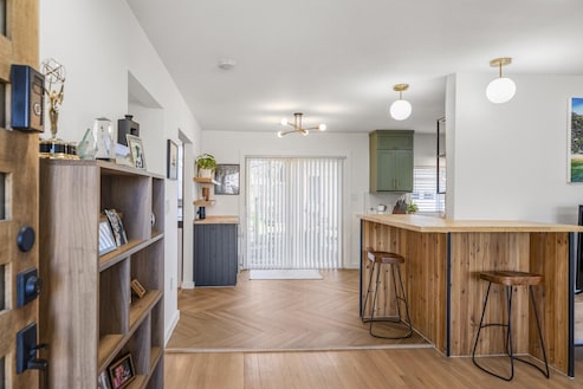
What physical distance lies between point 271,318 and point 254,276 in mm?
2068

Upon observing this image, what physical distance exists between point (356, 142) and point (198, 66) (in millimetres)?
4009

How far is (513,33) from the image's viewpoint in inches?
106

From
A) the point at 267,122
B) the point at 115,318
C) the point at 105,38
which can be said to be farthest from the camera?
the point at 267,122

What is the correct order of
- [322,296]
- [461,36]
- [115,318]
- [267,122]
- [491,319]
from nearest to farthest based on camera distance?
[115,318] < [461,36] < [491,319] < [322,296] < [267,122]

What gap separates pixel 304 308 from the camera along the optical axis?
4.26 meters

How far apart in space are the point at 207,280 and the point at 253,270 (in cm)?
137

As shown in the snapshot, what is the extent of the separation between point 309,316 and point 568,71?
3.33 meters

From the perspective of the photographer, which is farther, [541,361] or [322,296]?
[322,296]

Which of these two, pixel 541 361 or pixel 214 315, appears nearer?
pixel 541 361

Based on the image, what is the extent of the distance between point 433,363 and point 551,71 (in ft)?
9.02

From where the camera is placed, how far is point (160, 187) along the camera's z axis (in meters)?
1.88

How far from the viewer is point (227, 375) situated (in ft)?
8.56

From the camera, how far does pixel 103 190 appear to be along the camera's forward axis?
61.1 inches

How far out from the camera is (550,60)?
3235mm

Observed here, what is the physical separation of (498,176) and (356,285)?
252cm

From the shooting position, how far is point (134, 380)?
1562 millimetres

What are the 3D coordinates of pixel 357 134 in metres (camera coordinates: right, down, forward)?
(1.15, -1.07, 6.70)

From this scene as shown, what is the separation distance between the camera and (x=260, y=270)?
639cm

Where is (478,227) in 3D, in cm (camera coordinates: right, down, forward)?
(134, 24, 282)

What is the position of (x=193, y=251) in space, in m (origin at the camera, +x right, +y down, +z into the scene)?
(-1.39, 0.80, 5.13)

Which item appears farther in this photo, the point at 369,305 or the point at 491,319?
the point at 369,305

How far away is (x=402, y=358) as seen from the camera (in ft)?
9.80
